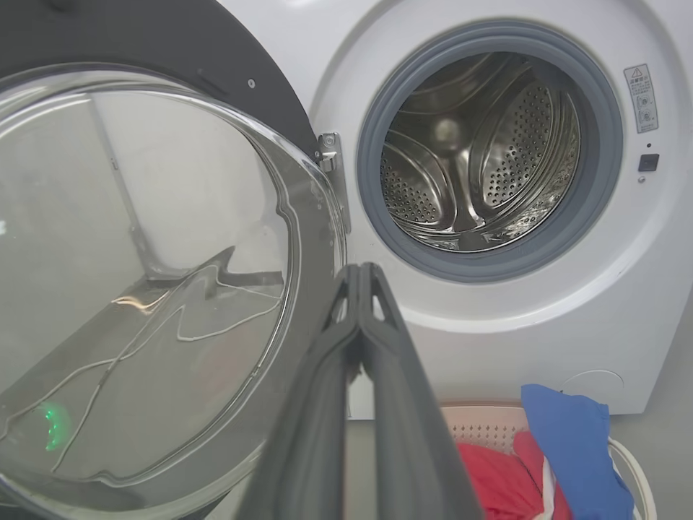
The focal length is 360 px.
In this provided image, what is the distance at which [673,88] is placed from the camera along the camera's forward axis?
366 mm

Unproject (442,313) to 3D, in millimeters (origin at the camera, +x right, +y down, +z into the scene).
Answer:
(151, 86, 553)

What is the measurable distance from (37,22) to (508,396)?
706mm

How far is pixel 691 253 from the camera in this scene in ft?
1.43

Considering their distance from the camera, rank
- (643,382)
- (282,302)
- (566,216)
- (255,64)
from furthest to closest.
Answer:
(643,382) → (566,216) → (282,302) → (255,64)

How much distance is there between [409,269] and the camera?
53.0 centimetres

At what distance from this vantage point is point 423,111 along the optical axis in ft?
2.46

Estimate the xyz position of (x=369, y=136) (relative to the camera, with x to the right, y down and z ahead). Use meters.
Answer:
(0.029, -0.159, 0.451)

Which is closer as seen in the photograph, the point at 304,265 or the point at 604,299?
the point at 304,265

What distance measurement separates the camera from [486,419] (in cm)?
53.3

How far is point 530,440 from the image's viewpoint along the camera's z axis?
48.5 centimetres

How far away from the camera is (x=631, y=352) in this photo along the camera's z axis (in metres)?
0.53

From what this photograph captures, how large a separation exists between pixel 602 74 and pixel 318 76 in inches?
13.17

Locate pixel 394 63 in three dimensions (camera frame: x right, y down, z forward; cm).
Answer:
(5.6, -23.5, 41.0)

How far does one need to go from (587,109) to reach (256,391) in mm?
500

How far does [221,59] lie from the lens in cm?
29.0

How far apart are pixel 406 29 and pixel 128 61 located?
0.29 meters

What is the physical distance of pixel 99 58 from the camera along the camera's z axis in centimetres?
22.1

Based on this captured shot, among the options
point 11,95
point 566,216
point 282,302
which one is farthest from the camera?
point 566,216

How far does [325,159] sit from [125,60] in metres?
0.25

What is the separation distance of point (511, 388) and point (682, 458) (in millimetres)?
308

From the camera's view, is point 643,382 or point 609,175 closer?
point 609,175

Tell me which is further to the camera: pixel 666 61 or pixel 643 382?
pixel 643 382
